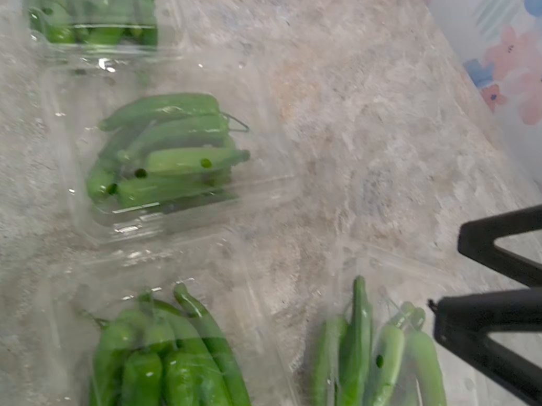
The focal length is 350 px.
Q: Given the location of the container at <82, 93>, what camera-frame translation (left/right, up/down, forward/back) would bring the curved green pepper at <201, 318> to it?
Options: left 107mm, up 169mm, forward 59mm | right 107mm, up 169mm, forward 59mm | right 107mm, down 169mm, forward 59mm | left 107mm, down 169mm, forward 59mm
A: left 107mm, up 169mm, forward 59mm
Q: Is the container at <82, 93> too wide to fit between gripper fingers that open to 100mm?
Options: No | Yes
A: Yes
